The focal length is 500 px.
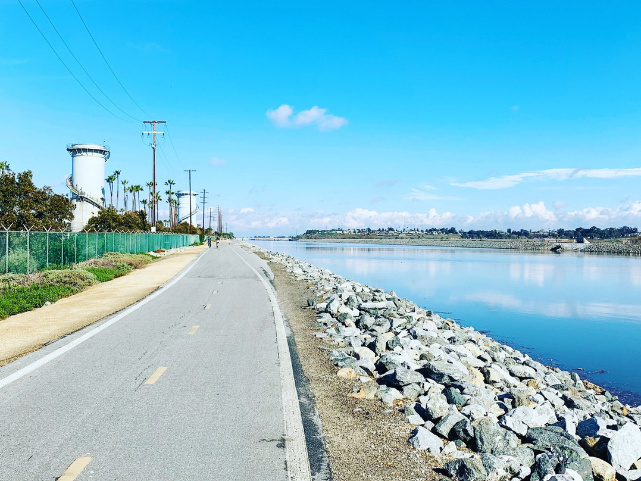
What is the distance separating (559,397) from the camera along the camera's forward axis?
829cm

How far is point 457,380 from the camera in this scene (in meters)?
7.25

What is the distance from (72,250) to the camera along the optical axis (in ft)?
82.8

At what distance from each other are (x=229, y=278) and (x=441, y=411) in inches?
693

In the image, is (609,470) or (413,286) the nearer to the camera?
(609,470)

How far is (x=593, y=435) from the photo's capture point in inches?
224

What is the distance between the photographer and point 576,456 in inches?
188

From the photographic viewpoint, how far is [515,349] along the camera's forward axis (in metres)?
14.5

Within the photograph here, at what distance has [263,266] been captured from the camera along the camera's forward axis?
106 ft

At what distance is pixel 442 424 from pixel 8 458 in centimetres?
419

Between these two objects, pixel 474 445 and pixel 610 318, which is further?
pixel 610 318

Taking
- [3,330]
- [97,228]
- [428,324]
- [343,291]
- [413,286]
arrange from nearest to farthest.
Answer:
[3,330] < [428,324] < [343,291] < [413,286] < [97,228]

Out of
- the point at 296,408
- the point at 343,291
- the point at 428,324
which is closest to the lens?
the point at 296,408

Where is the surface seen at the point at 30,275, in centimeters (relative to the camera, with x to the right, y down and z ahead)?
(-1103, 133, 1887)

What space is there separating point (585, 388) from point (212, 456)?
30.7 ft

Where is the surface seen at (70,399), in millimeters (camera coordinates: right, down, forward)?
(-2974, 1896, 5900)

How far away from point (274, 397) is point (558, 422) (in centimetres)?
349

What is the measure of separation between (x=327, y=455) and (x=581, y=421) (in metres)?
3.49

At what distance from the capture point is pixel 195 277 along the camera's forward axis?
22.9m

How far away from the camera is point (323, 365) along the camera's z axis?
26.7ft

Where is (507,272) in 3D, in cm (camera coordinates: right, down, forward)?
(1765, 302, 4673)

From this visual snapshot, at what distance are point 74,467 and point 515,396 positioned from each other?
5.78 meters

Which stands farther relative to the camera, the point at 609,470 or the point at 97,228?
the point at 97,228
